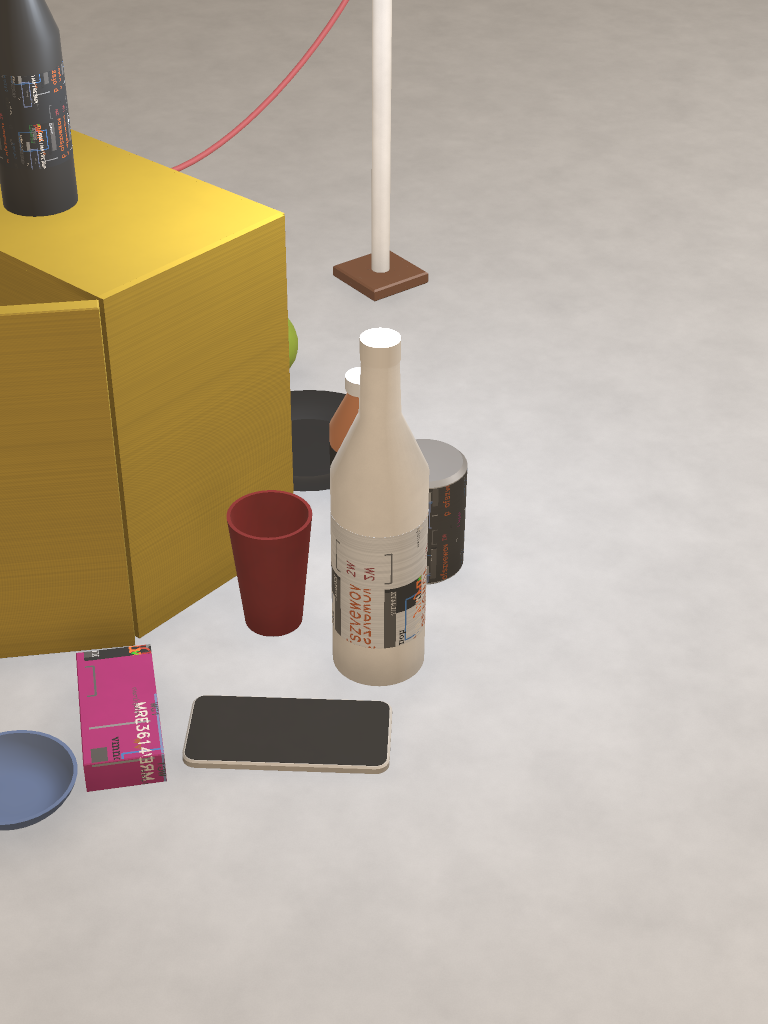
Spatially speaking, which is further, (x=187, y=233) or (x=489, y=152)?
(x=489, y=152)

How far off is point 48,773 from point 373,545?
0.299 meters

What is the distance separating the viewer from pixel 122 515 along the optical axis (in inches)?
50.36

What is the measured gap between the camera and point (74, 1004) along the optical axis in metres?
1.048

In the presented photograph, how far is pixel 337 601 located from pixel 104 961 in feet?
1.114

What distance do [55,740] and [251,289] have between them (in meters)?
0.385

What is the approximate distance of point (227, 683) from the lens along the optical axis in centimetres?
130.4

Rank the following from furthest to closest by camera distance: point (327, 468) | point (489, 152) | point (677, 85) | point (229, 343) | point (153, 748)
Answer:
point (677, 85) > point (489, 152) > point (327, 468) > point (229, 343) > point (153, 748)

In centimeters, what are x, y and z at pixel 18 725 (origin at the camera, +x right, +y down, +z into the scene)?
(-28.7, 16.8, 126.2)

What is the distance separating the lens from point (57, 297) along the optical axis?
5.087 ft

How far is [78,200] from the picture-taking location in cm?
130.2

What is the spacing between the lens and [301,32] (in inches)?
101.59

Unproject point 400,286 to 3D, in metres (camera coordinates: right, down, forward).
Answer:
(0.019, -0.260, 1.850)

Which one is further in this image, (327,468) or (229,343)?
(327,468)

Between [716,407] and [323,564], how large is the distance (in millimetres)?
480

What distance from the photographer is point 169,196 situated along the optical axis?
1310mm

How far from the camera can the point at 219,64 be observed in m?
2.460

